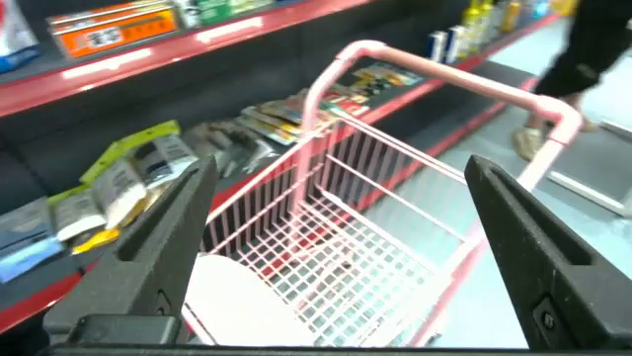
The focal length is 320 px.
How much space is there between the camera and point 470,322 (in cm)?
111.8

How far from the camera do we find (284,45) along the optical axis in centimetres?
114.1

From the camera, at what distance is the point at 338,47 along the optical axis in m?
1.283

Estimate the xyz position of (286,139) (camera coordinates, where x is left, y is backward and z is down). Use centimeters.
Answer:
(8.7, -104.2, -12.6)

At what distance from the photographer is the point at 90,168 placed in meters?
0.898

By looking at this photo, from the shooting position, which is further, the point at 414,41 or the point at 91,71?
the point at 414,41

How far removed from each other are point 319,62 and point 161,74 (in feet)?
1.935

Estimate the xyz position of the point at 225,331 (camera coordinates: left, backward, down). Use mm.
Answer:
(116, -423, 200)

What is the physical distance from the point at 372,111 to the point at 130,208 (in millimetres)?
828

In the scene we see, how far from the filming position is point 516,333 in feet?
3.568

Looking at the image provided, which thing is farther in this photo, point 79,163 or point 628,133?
point 628,133

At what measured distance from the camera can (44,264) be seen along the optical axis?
76.8cm

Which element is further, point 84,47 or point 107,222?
point 107,222

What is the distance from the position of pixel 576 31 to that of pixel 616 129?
0.826 meters

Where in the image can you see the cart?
[395,227]

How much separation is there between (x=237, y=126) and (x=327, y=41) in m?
0.495

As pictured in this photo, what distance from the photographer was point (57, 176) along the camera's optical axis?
2.982 feet

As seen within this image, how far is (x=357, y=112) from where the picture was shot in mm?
1148
